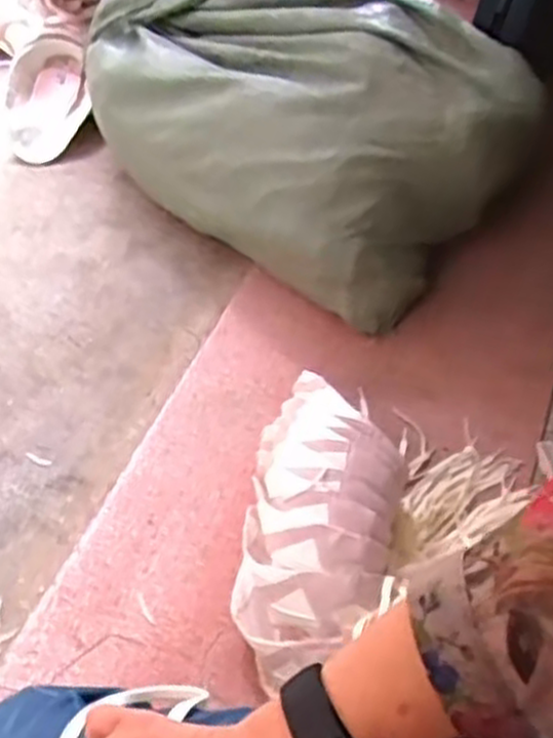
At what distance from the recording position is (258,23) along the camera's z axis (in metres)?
1.227

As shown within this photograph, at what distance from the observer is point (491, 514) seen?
1088mm

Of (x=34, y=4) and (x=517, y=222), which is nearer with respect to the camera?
(x=517, y=222)

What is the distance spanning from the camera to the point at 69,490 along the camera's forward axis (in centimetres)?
105.8

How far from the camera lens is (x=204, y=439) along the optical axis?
1.113 m

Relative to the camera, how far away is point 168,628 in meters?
0.933

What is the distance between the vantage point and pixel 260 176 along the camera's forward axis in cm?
117.2

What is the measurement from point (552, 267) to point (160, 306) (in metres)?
0.735

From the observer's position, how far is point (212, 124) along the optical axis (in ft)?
3.922

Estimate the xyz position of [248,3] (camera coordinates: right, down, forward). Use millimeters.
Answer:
(-44, -576, 1248)

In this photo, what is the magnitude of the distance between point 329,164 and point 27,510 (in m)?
0.630

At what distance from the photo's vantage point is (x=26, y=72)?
152.3 centimetres

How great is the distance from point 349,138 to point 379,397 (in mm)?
372

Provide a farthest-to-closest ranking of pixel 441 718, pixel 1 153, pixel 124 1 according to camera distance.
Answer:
pixel 1 153 → pixel 124 1 → pixel 441 718

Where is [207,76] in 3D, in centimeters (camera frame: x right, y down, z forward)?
(-10.3, -43.8, 118.5)

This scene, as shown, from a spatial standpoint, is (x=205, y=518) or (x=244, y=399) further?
(x=244, y=399)

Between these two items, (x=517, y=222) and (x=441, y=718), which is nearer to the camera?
(x=441, y=718)

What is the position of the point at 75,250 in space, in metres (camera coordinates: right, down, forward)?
(-0.347, -0.204, 1.358)

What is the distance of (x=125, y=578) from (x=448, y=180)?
2.344 ft

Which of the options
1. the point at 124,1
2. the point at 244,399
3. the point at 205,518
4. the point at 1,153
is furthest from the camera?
the point at 1,153

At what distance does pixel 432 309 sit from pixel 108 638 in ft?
2.347

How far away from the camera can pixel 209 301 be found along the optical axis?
1299 mm

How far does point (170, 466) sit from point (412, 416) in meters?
0.365
